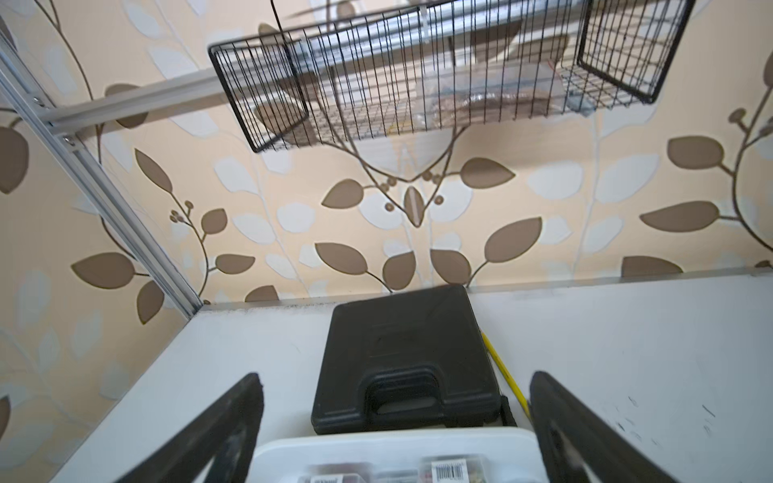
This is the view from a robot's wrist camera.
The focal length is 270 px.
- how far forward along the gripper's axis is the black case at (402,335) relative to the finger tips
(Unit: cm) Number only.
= 23.1
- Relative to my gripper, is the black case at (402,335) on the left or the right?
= right
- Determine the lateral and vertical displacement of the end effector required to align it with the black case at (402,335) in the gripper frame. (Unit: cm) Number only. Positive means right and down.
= (1.2, 20.9)
